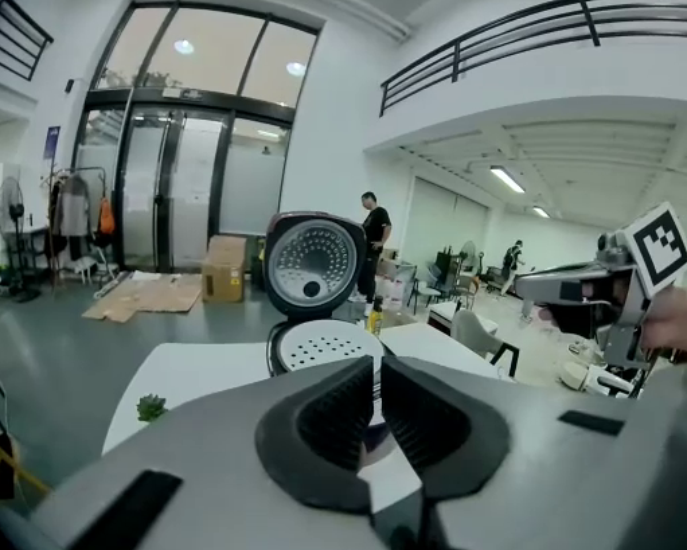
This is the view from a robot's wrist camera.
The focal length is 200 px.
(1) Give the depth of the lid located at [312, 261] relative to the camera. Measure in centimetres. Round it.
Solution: 51 centimetres.
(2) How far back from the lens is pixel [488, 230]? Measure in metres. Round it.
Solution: Looks like 4.59 metres.
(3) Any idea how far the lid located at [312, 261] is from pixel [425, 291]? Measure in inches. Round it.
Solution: Straight line: 133 inches.
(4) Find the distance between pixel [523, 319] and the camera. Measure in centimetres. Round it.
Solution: Maybe 319 centimetres.
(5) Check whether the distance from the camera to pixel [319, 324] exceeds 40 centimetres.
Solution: yes
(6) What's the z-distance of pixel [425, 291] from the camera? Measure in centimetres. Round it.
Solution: About 349 centimetres.
